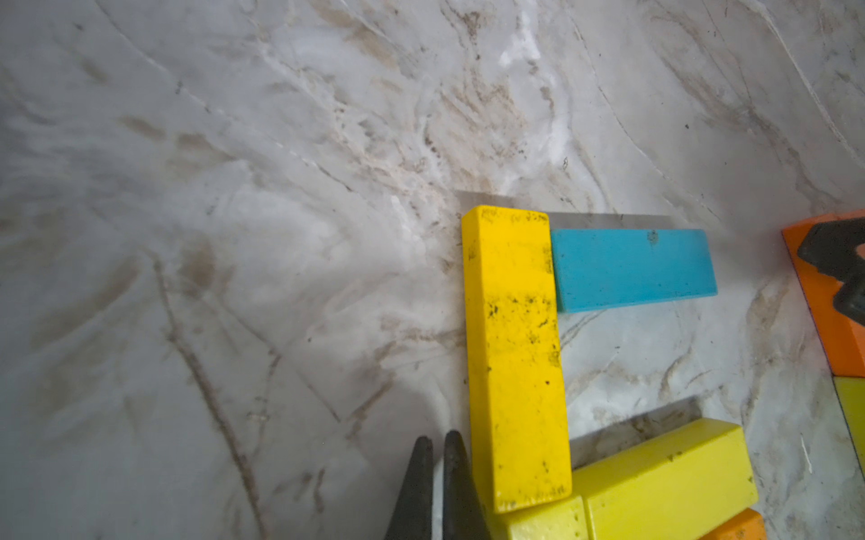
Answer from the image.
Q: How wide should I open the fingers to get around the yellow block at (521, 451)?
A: 0.031 m
